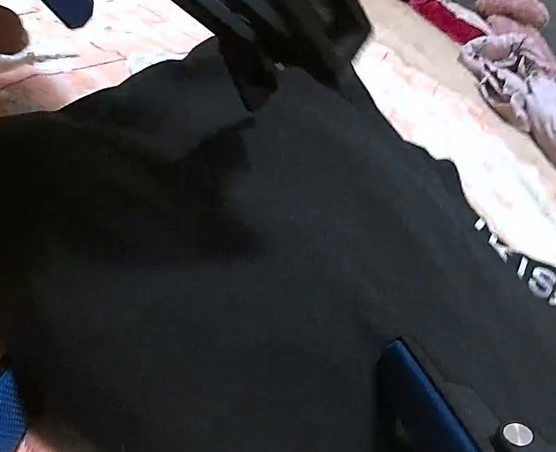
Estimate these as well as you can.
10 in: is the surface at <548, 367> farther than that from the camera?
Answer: no
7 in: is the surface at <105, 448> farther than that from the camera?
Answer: no
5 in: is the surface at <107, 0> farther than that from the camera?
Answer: yes
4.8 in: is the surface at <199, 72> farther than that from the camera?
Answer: yes
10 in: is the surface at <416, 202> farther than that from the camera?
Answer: no
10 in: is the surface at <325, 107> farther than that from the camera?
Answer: no
